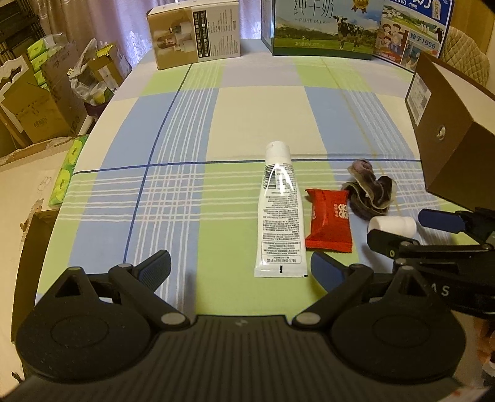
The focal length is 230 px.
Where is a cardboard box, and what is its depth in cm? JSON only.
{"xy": [189, 31], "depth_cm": 36.2}
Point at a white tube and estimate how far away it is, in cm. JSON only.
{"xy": [281, 256], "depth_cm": 19.1}
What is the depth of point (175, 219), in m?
0.223
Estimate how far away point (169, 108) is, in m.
0.332
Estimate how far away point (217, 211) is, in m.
0.226
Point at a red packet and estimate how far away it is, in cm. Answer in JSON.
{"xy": [330, 228], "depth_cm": 19.2}
